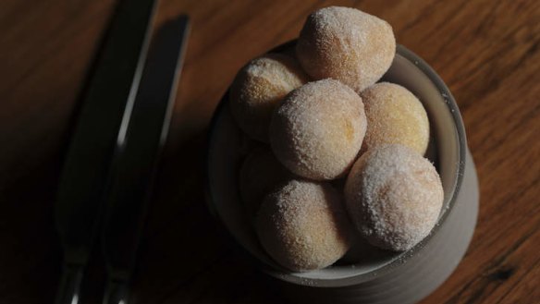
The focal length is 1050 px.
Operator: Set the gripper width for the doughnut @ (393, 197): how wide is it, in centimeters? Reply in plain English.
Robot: A grasp on the doughnut @ (393, 197) requires a jaw opening of about 4.0 centimetres.
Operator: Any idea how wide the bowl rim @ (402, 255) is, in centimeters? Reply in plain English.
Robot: Side to side, the width of the bowl rim @ (402, 255) is about 10.5 centimetres.
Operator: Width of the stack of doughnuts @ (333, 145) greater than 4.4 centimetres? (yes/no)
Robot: Yes
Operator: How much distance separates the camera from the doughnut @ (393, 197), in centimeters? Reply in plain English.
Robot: The distance from the camera to the doughnut @ (393, 197) is 39.5 centimetres.
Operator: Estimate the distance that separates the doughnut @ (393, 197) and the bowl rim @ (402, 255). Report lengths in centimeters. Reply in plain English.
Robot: As the crow flies, the doughnut @ (393, 197) to the bowl rim @ (402, 255) is 3.0 centimetres.
